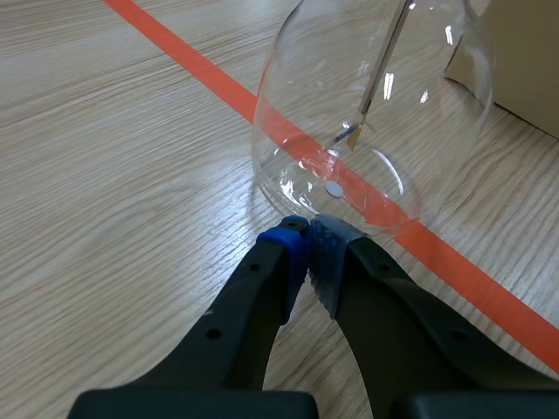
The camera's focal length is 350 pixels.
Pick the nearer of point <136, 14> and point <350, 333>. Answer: Point <350, 333>.
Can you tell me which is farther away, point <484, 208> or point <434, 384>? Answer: Point <484, 208>.
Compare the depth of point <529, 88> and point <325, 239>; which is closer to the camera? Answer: Point <325, 239>.
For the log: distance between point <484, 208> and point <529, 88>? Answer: 108 mm.
